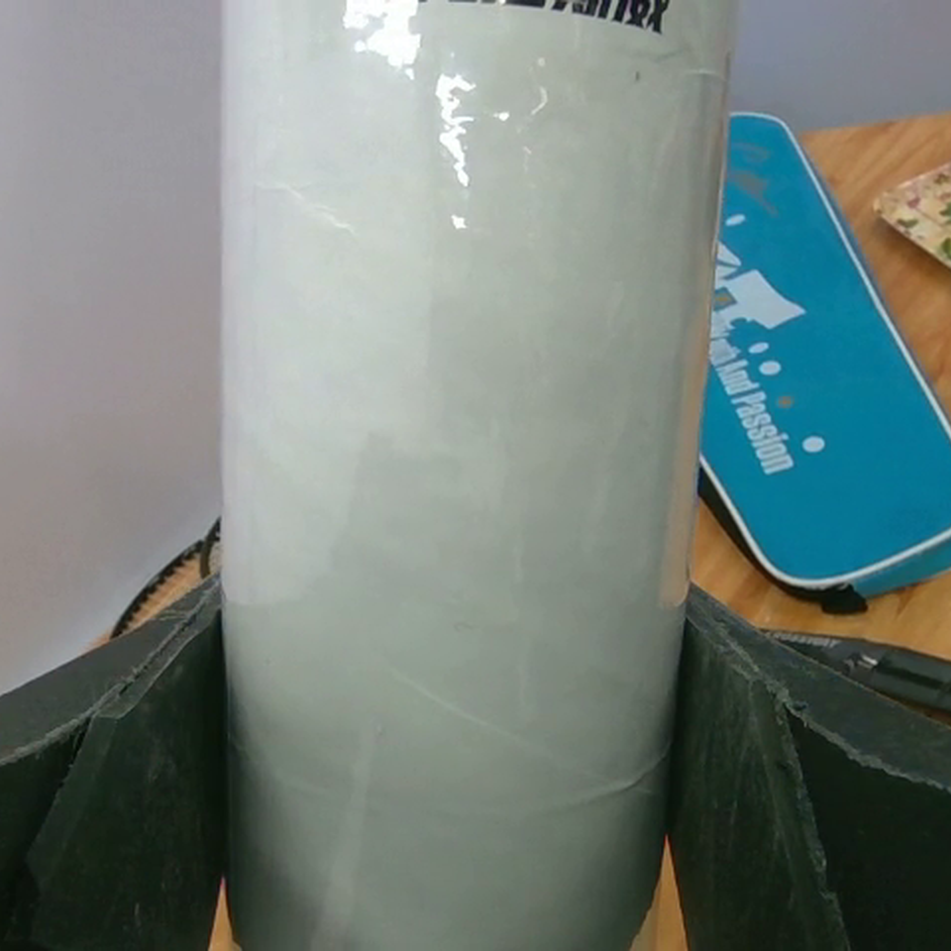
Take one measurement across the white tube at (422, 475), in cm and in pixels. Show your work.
Physical span ≈ 5.6 cm
Endpoints: (224, 475), (694, 475)
Span in the image = 694 − 224 = 470 px
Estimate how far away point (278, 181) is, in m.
0.089
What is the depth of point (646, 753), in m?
0.108
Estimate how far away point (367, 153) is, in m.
0.085
